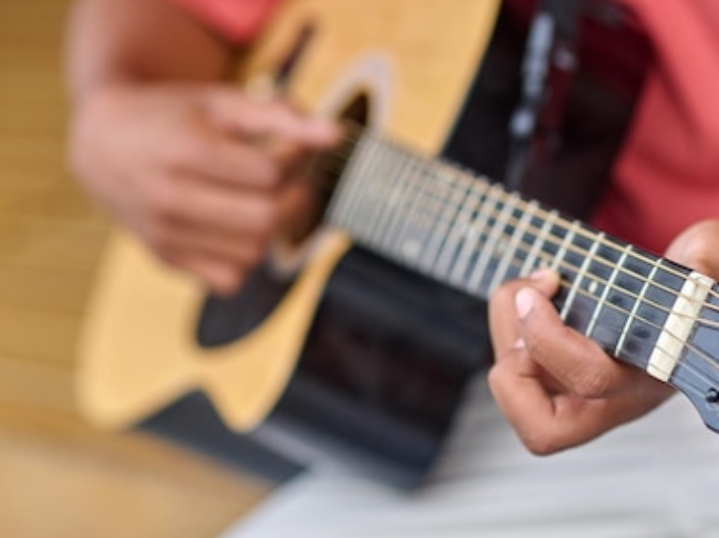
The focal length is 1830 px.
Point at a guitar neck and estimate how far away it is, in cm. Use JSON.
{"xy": [510, 248], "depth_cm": 84.8}
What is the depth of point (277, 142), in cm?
117.2
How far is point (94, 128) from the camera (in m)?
1.265
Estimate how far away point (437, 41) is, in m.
1.111
